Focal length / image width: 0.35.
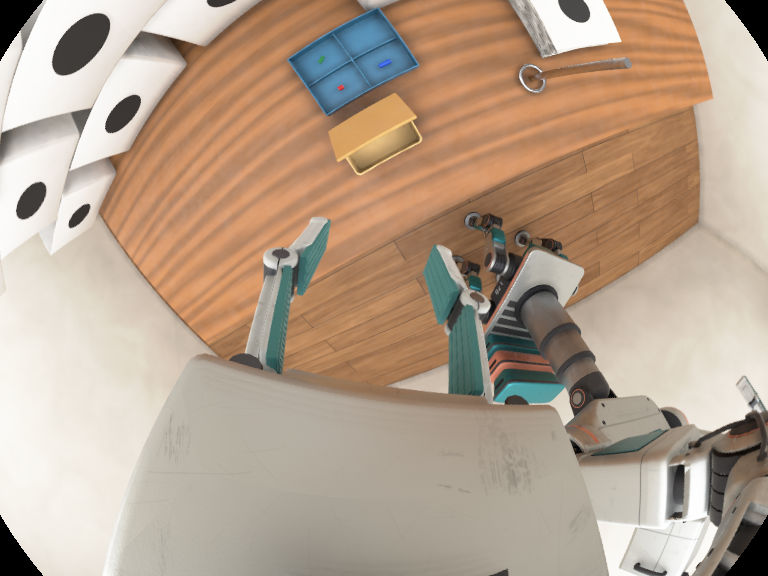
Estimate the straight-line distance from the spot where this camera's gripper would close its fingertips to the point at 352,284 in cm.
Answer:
138.0

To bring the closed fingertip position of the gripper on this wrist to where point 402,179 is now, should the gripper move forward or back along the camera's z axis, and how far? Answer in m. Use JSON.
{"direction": "forward", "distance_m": 0.350}

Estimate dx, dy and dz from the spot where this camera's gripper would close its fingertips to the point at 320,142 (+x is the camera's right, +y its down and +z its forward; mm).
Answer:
(-124, -273, 305)

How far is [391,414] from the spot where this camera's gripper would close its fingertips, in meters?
0.130

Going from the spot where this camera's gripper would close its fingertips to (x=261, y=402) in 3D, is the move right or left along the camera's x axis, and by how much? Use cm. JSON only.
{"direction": "left", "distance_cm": 2.0}

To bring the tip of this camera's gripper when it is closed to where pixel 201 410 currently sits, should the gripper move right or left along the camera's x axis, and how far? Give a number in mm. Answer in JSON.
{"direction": "left", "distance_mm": 30}

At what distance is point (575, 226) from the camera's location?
4.292 ft

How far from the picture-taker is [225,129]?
44.2cm

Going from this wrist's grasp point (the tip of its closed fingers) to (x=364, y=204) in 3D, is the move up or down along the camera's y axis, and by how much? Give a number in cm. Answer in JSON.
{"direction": "up", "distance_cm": 15.8}

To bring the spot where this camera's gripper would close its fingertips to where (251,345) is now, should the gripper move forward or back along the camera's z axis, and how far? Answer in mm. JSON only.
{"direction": "back", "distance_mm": 89}

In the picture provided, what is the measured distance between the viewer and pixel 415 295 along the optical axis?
158.2 cm

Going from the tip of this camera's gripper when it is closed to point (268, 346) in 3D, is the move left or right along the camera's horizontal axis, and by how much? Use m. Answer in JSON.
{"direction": "left", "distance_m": 0.032}

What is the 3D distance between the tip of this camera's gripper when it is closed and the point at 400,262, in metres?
1.299

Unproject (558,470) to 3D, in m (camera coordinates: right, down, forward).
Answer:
(0.040, 0.042, 0.043)

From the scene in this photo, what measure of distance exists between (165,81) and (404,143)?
0.576 m

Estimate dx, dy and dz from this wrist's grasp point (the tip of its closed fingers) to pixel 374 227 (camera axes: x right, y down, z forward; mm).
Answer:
(-17, -114, 409)

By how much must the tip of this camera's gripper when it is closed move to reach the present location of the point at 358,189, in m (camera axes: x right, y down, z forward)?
(-0.050, -0.186, 0.362)

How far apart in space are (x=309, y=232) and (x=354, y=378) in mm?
2021

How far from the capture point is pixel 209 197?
20.70 inches

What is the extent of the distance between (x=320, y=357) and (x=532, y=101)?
189.8cm
